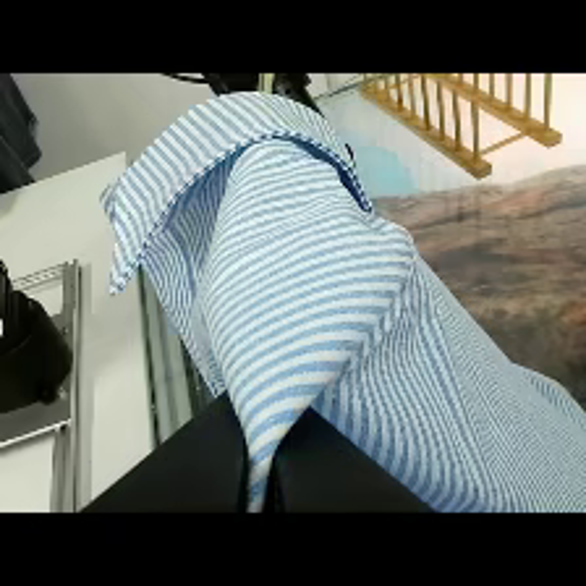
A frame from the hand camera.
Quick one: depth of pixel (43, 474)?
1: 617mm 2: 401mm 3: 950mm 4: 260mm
1: 617mm
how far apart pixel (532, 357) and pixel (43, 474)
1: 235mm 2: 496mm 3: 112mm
2: 496mm
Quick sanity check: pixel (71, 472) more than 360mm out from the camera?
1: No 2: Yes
2: Yes
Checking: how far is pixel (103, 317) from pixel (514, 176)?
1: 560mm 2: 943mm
1: 560mm
